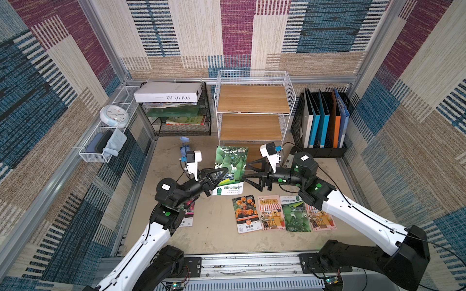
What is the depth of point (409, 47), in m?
0.690
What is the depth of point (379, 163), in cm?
85.4
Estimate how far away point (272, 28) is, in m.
0.783
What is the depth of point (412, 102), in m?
0.680
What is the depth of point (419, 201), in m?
0.671
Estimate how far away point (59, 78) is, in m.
0.600
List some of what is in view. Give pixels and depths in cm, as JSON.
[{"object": "pink shop seed bag", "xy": [271, 217], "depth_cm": 87.8}, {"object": "orange marigold seed bag", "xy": [247, 216], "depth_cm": 88.0}, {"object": "black mesh document tray", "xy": [162, 130], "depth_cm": 121.5}, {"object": "green and red book", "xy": [200, 121], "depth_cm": 103.1}, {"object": "green plastic case", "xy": [193, 111], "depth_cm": 101.5}, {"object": "orange file folder", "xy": [336, 134], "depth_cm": 97.1}]
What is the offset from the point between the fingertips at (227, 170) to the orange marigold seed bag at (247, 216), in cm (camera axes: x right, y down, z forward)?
8.6, 24.5, 24.6
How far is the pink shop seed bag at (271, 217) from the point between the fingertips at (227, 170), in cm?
40.4
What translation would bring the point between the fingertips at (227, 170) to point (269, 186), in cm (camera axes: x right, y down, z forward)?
13.8, 4.7, -4.2
